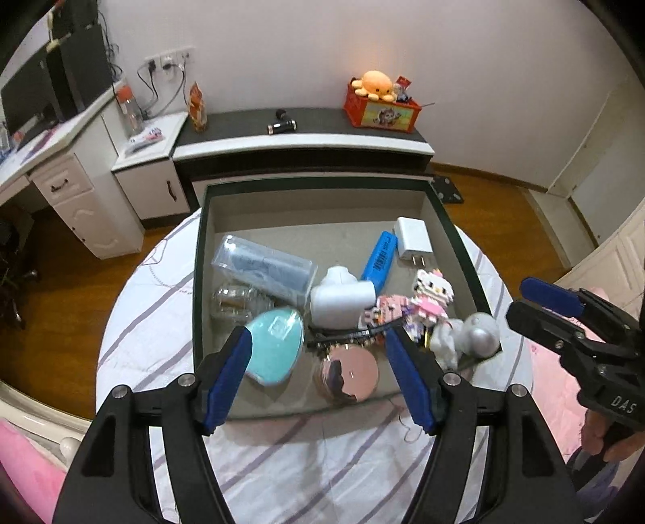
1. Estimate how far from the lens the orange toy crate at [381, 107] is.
93.0 cm
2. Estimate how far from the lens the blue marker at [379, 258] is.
26.8 cm
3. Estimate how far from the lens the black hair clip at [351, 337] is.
21.1 cm
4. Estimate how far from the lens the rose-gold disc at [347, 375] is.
17.1 cm
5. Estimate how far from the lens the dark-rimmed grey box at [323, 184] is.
27.2 cm
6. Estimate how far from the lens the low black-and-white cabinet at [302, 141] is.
89.8 cm
